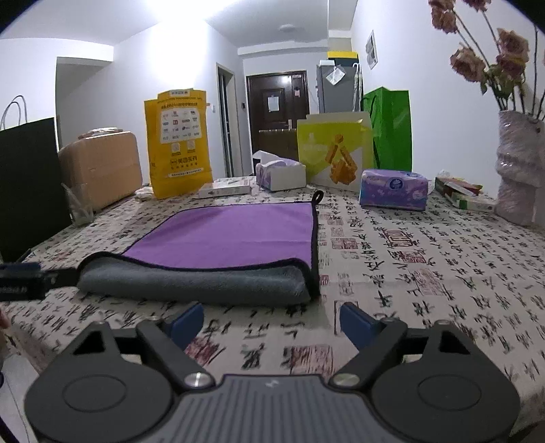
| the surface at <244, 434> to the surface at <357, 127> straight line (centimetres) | 59.0 |
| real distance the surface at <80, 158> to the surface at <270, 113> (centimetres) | 461.4 |
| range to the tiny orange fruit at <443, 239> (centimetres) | Tiny orange fruit not visible |
